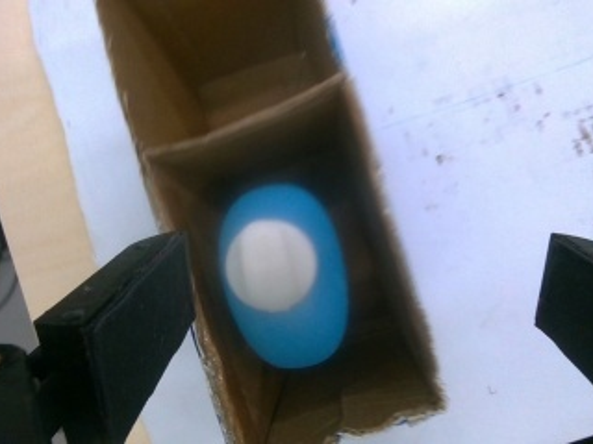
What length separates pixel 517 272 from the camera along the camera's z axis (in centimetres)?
31.8

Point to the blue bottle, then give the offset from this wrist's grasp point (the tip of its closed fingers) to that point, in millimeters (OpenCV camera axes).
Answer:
[284, 272], offset (-22, 11, 35)

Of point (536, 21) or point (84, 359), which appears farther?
point (536, 21)

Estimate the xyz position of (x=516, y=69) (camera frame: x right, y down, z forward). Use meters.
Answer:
(0.188, -0.131, 0.329)

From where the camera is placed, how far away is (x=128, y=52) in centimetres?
21.4

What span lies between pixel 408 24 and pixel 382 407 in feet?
1.014

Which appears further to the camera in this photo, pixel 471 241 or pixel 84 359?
pixel 471 241

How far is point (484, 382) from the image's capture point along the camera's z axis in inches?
12.41

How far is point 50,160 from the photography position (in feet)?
1.251

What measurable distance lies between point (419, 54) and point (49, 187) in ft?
1.154

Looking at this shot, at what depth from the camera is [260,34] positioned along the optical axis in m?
0.310

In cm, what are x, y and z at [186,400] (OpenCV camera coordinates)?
(-8.9, 14.6, 33.5)

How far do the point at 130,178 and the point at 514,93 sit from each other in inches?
13.27

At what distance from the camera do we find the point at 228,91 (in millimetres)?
348

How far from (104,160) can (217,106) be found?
110 mm

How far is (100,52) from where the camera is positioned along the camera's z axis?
0.368 m

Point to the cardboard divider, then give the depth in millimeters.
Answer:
[241, 126], 176 millimeters

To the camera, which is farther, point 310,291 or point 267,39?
point 267,39

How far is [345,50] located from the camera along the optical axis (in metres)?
0.346
